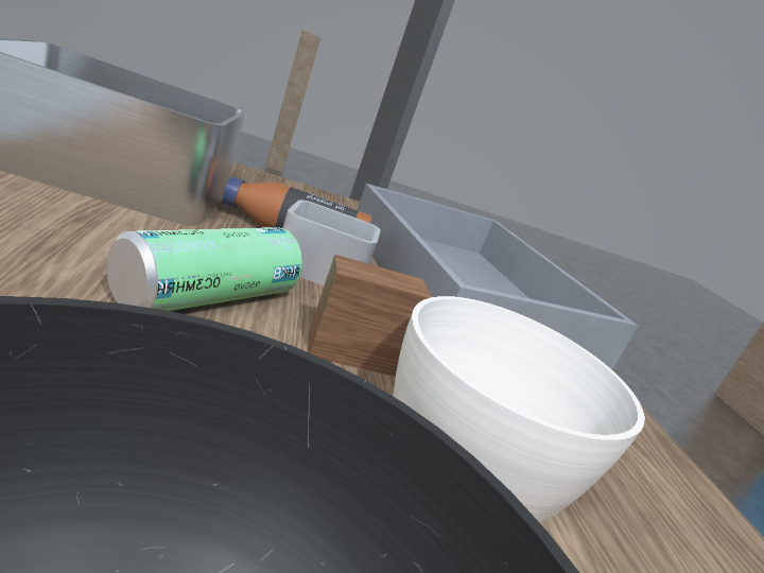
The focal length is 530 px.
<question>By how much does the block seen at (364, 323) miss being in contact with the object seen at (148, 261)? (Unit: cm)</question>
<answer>3.9</answer>
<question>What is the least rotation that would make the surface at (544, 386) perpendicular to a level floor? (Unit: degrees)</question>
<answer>11</answer>
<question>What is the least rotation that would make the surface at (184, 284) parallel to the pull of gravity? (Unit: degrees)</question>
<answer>8</answer>
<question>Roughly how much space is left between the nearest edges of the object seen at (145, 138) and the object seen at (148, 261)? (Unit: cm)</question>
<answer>9.9</answer>
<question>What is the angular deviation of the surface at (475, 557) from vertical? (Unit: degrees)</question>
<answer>7</answer>
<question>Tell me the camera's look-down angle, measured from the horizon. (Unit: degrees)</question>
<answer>21</answer>
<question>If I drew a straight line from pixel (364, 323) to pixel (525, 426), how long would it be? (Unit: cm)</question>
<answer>14.5</answer>
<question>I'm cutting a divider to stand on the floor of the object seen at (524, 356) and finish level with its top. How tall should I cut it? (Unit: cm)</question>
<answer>6.6</answer>
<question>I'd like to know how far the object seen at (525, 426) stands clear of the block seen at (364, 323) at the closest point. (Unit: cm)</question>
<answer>0.7</answer>
